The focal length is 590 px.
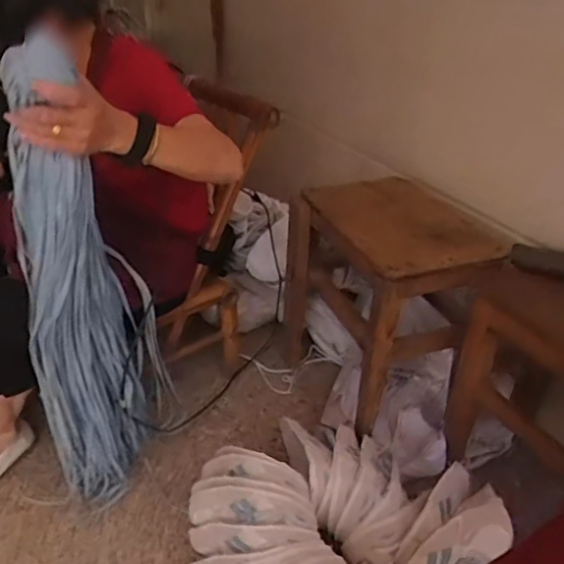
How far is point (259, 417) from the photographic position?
3.934ft

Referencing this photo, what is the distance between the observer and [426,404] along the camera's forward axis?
47.79 inches

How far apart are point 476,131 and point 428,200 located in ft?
0.496

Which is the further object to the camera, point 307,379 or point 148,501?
point 307,379

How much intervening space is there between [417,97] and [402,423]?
624mm

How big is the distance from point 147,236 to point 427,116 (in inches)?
23.11

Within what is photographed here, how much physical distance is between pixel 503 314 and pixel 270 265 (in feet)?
1.859

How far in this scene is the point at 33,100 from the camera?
25.91 inches

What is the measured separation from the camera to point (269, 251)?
1300 mm

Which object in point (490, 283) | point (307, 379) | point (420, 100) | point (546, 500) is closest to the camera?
point (490, 283)

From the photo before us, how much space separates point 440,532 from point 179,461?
1.709 feet

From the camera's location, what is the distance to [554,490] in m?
1.015

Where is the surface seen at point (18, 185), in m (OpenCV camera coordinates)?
(-0.339, -0.124, 0.754)

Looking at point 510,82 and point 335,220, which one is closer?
point 510,82

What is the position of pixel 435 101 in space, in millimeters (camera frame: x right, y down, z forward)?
(287, -336, 1114)

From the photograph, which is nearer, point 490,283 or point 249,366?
point 490,283

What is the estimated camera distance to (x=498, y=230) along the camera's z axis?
40.87 inches

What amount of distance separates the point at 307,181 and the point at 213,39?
48.13 inches

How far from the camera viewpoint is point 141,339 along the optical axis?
1064mm

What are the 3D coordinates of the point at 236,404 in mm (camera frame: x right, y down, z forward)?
(-98, 263, 1247)

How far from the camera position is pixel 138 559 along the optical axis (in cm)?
94.7

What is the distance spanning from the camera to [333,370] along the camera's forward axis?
1.319 meters

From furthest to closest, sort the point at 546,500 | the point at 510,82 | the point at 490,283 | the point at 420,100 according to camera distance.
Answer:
the point at 420,100 → the point at 546,500 → the point at 490,283 → the point at 510,82
